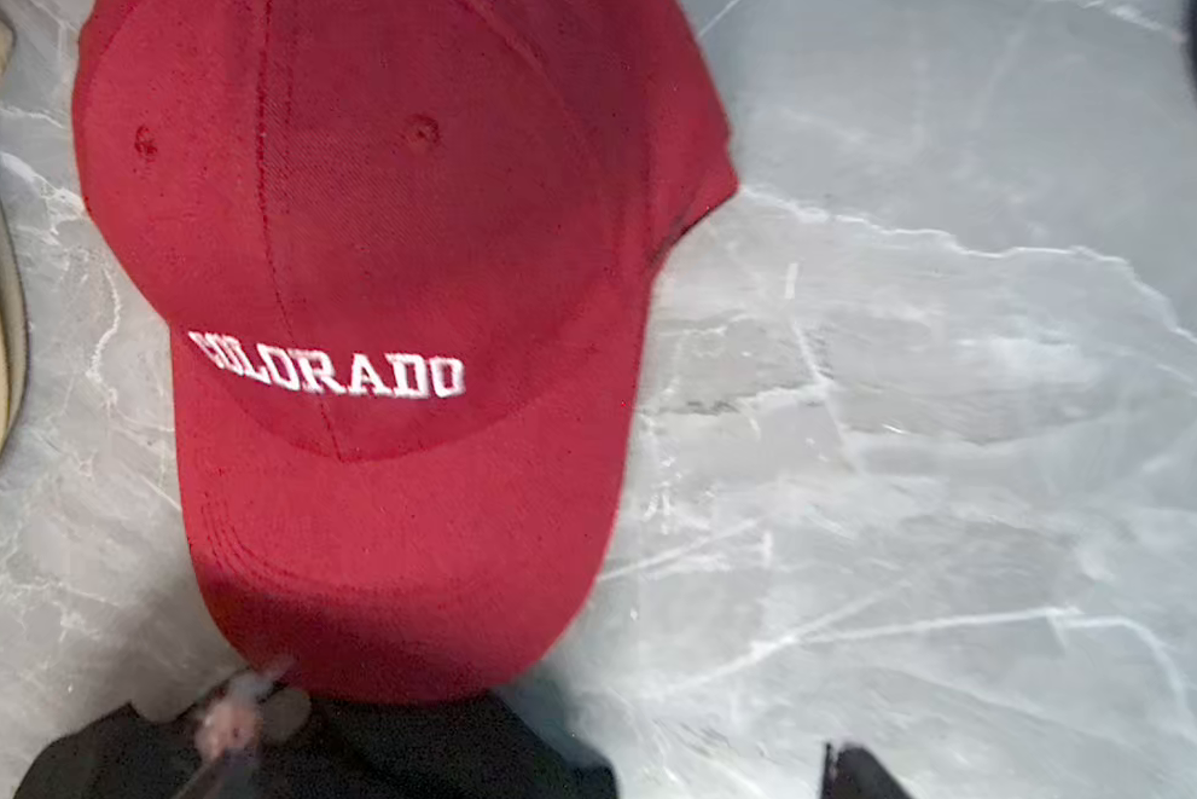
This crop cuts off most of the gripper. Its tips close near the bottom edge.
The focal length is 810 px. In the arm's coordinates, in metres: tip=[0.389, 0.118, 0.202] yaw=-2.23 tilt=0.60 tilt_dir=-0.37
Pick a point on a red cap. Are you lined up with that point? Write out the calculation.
Red cap: at (397, 116)
Going straight down, the gripper lands at: (647, 554)
Error right in the picture ≈ -0.050 m
Error up in the picture ≈ 0.107 m
Picture right, in the arm's axes = (cos(yaw), sin(yaw)) = (cos(-2.23), sin(-2.23)) = (-0.612, -0.790)
Picture up, in the arm's axes = (-sin(yaw), cos(yaw)) = (0.790, -0.612)
Move = error right × picture right + error up × picture up = -0.050 × (-0.612, -0.790) + 0.107 × (0.790, -0.612) = (0.115, -0.026) m
New position = tip + move = (0.389, 0.118) + (0.115, -0.026) = (0.504, 0.092) m
Distance to move = √(0.115² + (-0.026)²) = 0.118 m
Lined up (within 0.02 m)? 0.118 ≥ 0.02, so no
